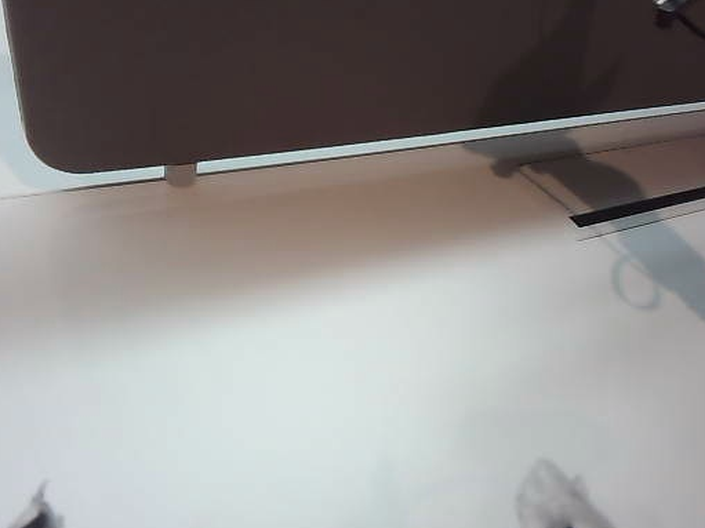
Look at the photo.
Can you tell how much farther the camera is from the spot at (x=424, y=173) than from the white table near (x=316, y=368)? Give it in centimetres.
18.1
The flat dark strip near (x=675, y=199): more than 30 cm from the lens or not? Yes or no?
Yes.
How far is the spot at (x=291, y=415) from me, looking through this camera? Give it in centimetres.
36.1
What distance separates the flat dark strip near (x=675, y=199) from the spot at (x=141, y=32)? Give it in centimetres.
52.7
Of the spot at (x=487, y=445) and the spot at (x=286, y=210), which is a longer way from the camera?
spot at (x=286, y=210)
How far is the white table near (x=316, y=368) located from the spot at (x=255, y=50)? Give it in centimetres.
21.1
